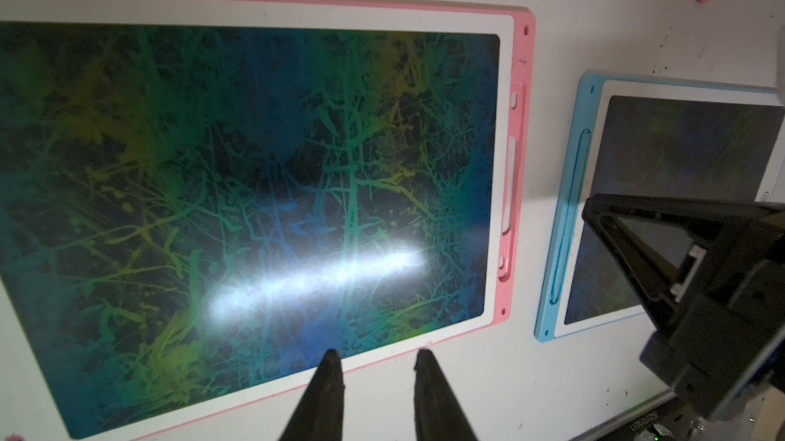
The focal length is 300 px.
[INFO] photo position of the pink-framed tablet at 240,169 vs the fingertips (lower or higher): higher
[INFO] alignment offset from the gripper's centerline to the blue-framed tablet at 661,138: right 22 cm, up 2 cm
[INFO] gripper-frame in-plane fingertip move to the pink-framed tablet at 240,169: left 6 cm, up 4 cm
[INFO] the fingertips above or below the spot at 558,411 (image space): above
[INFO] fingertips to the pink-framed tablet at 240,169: 10 cm
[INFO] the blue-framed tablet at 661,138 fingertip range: 27 cm
